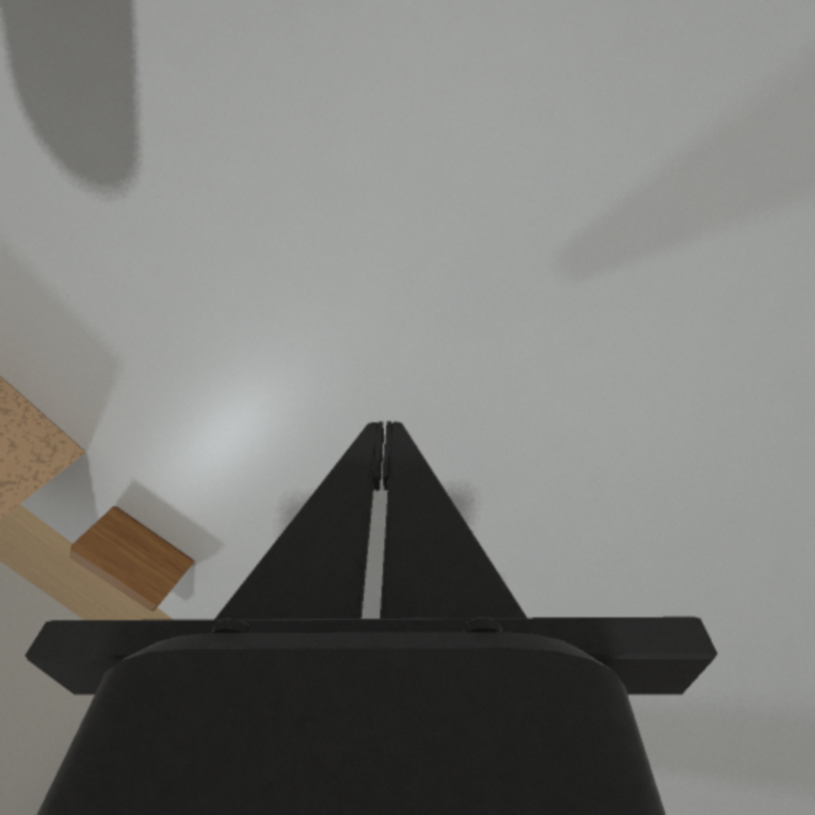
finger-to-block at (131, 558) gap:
23.8 centimeters
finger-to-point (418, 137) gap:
6.5 centimeters
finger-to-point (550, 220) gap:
6.0 centimeters
